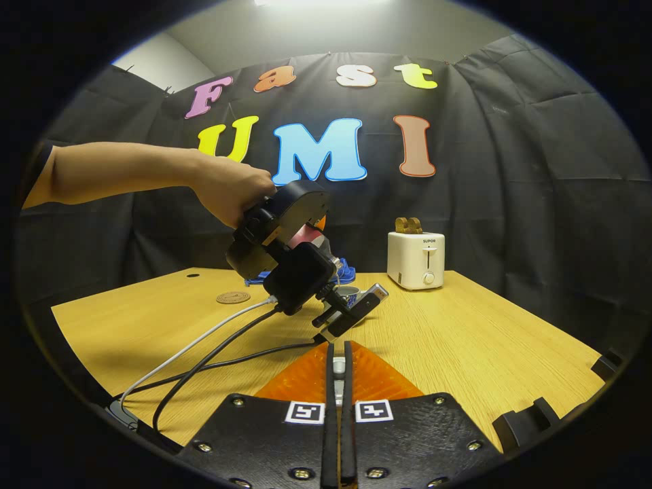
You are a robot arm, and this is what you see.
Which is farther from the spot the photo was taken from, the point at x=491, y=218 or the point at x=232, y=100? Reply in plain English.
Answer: Of the point at x=491, y=218 and the point at x=232, y=100, the more remote from the camera is the point at x=232, y=100.
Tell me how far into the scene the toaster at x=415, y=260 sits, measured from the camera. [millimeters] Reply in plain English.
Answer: From the viewpoint of this photo, the toaster at x=415, y=260 is 509 millimeters away.
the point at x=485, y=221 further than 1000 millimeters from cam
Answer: No.
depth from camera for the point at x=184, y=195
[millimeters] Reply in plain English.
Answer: Measured from the camera, the point at x=184, y=195 is 790 millimeters away.
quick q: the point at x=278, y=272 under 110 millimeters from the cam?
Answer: No.
